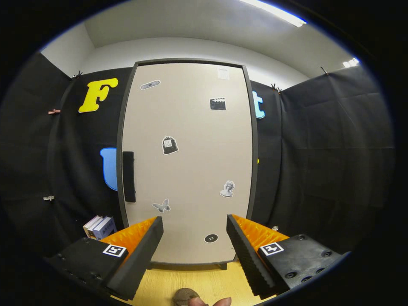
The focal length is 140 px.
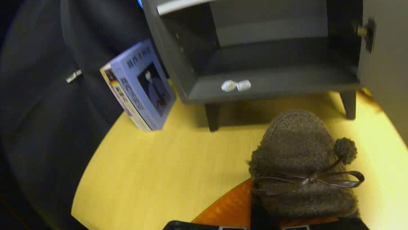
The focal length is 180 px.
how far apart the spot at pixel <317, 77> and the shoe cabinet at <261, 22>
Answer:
0.320 meters
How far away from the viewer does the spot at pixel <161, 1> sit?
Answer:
0.270 meters
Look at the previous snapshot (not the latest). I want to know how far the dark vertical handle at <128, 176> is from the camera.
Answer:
0.336 meters
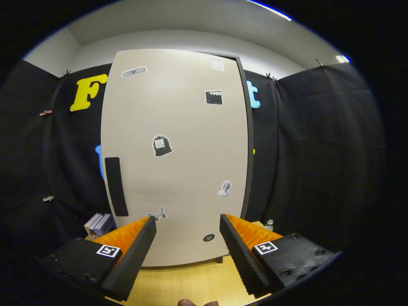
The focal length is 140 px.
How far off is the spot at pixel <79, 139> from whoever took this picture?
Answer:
0.539 meters
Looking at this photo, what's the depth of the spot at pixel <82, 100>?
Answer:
0.535 meters
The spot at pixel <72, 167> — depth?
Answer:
0.500 meters
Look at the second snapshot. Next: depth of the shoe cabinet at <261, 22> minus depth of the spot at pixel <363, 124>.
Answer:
0.202 meters
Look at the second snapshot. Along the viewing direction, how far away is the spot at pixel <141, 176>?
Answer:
0.402 meters
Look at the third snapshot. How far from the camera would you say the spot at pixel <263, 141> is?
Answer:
0.960 meters
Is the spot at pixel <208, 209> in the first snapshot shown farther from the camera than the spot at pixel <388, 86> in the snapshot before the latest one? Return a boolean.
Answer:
True
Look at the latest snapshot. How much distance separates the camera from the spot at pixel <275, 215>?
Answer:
0.948 meters
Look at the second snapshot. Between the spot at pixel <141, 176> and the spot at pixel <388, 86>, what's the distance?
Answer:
0.499 meters
